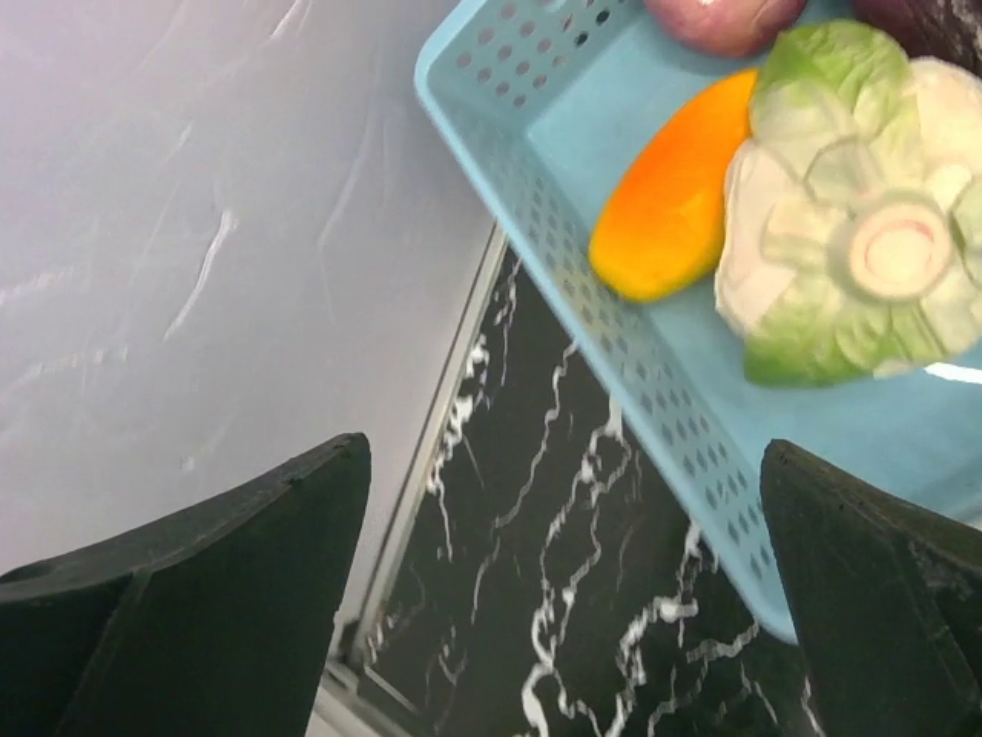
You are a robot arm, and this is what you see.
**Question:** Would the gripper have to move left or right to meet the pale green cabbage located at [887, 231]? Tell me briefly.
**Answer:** Right!

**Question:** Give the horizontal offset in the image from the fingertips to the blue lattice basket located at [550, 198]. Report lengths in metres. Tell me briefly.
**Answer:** Close to 0.009 m to the left.

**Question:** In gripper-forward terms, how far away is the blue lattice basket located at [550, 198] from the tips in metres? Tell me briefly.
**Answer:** 0.200 m.

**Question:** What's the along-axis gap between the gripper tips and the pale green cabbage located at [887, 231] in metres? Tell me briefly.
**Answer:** Close to 0.092 m.

